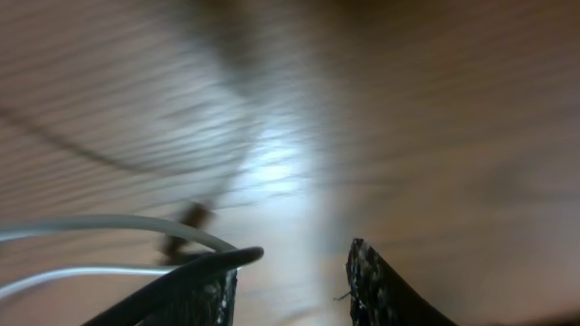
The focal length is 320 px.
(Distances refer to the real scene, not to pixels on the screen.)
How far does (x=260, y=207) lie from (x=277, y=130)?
0.045 meters

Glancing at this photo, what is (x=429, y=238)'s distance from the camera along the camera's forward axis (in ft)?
0.606

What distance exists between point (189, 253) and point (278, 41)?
12.5 cm

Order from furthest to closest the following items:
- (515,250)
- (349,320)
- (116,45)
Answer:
(349,320) > (515,250) > (116,45)

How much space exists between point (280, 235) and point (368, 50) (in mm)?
105

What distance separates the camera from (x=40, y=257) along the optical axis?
169mm

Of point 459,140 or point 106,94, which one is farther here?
point 459,140

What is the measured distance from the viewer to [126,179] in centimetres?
14.4

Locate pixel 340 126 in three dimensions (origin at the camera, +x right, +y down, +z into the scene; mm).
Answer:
(22, -16, 137)

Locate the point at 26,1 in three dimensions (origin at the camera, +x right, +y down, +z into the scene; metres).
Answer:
(-0.086, -0.053, 0.101)

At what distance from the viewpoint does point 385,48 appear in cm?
12.0

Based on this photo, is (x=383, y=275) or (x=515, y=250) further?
(x=515, y=250)

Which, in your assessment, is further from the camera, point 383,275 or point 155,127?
point 155,127

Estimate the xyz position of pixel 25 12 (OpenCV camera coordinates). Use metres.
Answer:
(-0.088, -0.050, 0.103)

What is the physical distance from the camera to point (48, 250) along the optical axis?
16.6 centimetres

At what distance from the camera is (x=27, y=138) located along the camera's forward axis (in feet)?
0.421

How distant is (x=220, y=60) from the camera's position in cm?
11.7

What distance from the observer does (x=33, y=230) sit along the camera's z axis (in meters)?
0.157

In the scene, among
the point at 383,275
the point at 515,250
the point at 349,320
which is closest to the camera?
the point at 383,275

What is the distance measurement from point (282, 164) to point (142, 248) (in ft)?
0.306

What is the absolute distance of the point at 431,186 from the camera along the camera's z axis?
0.162 m

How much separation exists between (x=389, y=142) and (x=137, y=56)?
0.110 m

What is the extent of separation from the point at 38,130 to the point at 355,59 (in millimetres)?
131
